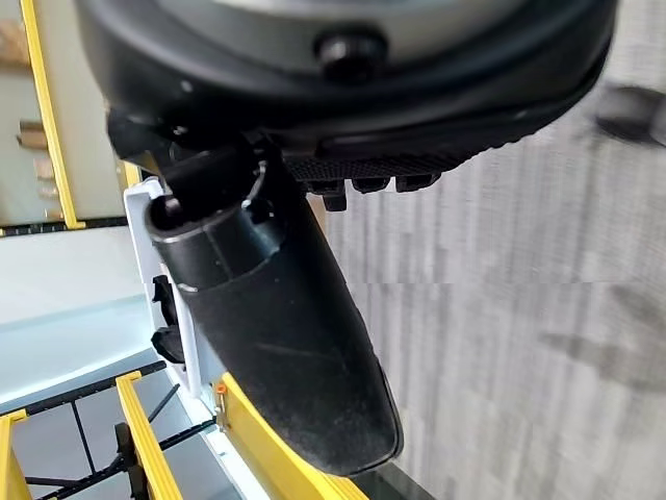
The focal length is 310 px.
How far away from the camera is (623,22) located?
1.356 feet

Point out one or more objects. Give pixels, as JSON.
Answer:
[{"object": "box", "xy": [141, 271]}]

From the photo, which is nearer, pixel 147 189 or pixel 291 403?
pixel 291 403

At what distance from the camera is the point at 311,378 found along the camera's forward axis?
0.256ft

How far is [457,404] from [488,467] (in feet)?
0.478

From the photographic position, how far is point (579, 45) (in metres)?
0.046

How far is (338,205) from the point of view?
143 millimetres

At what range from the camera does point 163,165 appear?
2.42 inches

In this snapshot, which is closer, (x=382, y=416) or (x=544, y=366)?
(x=382, y=416)

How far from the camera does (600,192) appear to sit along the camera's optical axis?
48.2cm

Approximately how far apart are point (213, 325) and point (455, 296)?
714 millimetres

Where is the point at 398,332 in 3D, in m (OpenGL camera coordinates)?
(0.186, -0.194, -0.871)

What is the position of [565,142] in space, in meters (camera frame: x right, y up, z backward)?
(0.374, 0.193, -0.500)

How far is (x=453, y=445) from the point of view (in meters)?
0.797

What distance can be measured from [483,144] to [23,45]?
2.387 m

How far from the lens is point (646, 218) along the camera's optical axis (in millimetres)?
448

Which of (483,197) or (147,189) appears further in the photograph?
(147,189)

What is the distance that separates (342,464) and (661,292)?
59.5 centimetres
